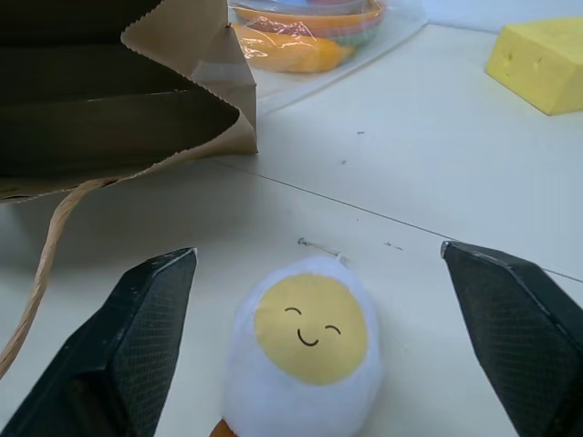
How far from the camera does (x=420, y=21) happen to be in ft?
1.667

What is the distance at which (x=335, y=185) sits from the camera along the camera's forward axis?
10.73 inches

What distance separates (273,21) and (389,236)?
27.9cm

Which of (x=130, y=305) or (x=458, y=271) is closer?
(x=130, y=305)

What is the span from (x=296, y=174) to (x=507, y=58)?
0.910ft

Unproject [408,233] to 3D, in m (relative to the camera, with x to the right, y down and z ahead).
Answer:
(0.077, 0.010, 0.239)

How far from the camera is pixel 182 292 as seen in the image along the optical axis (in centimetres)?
9.0

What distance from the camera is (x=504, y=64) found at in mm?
384

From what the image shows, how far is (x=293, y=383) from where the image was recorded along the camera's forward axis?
129 millimetres

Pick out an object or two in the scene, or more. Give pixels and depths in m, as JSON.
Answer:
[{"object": "egg toy", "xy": [304, 343], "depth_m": 0.139}]

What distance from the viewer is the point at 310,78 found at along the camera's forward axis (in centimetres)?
39.1

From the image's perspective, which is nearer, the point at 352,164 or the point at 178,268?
the point at 178,268

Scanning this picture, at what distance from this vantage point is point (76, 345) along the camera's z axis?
0.060 m

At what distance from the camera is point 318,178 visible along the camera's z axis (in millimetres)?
278

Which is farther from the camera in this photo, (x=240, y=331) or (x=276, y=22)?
(x=276, y=22)

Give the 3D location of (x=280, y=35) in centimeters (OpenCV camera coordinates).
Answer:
(-1.2, -19.6, 38.3)

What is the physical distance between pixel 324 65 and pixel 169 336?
37.4 cm

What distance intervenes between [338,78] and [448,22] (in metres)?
0.235
